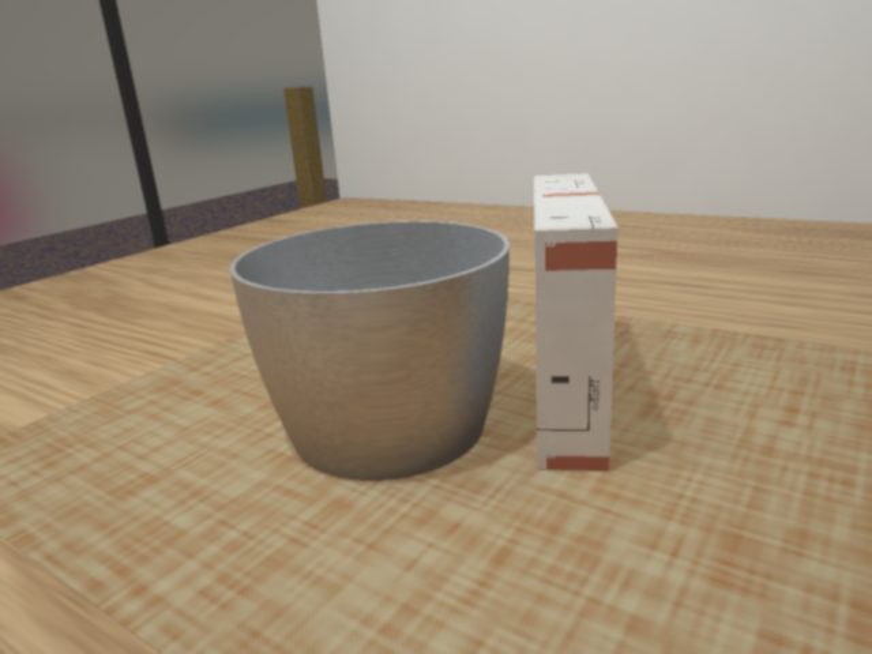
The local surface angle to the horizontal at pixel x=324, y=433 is 77 deg.
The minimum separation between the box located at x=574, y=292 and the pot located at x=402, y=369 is 1 cm.
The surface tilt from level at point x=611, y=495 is 0 deg.
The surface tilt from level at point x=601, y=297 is 90 deg.
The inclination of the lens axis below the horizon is 21 deg.
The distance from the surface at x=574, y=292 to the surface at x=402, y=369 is 7 cm.
